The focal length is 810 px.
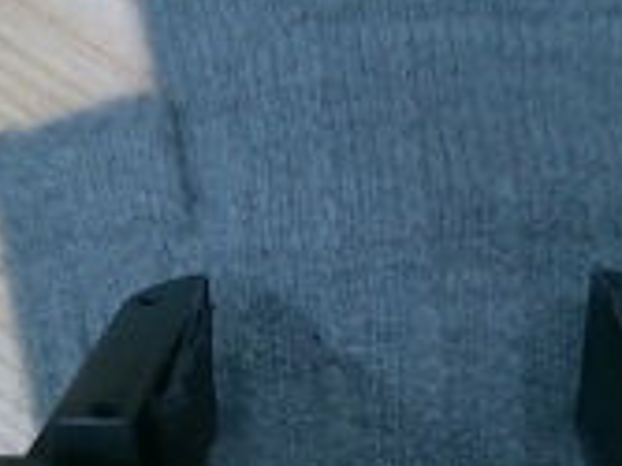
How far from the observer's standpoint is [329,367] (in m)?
0.100

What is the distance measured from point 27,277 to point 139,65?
3.8 centimetres

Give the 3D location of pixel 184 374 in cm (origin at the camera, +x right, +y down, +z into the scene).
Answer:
(-1.2, 1.4, 7.9)

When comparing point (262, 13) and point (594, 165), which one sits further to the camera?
point (262, 13)

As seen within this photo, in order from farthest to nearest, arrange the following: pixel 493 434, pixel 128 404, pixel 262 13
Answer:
1. pixel 262 13
2. pixel 493 434
3. pixel 128 404

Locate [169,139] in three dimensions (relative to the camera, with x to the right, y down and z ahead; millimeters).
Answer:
(-22, -14, 127)

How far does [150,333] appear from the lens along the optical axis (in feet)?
0.272

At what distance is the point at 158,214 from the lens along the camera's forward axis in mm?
107

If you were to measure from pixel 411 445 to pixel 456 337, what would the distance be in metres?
0.014

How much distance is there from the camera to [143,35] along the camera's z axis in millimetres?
132

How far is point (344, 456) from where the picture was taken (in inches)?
3.83

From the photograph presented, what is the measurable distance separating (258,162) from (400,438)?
4.0cm

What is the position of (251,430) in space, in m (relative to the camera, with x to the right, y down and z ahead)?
(-0.007, 0.024, 0.099)

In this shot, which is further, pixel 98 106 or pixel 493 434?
pixel 98 106

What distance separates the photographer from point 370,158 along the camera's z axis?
0.105 metres

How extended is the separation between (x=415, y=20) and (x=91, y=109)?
0.053 m

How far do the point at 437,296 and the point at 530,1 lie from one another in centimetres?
4.4

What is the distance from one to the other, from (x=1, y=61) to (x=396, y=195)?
0.233 ft

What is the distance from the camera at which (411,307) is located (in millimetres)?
99

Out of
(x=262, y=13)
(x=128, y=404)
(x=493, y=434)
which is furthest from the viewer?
(x=262, y=13)

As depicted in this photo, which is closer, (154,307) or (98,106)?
(154,307)

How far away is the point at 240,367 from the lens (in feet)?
0.333

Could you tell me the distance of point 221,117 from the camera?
0.128 meters
